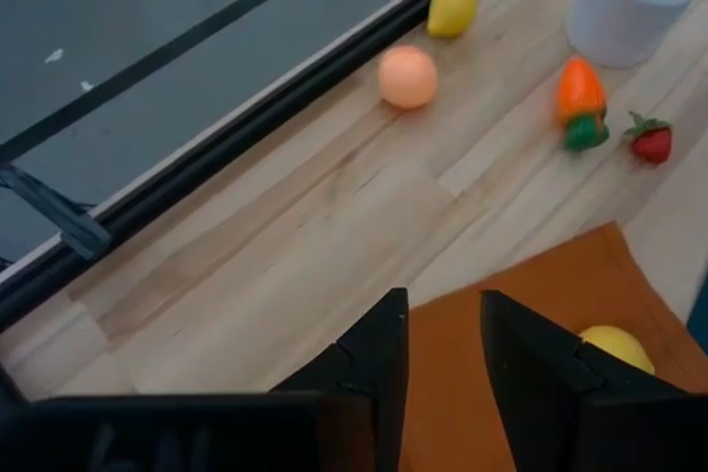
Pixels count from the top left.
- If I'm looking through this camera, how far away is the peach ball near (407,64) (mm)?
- About 354mm.
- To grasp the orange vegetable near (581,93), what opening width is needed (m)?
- Approximately 0.040m.
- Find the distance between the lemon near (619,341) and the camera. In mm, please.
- 292mm, roughly.
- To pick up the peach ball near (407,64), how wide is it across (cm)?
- Around 5.0cm across.
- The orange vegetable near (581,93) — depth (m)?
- Depth: 0.366m.
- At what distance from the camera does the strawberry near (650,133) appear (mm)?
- Its depth is about 369mm.
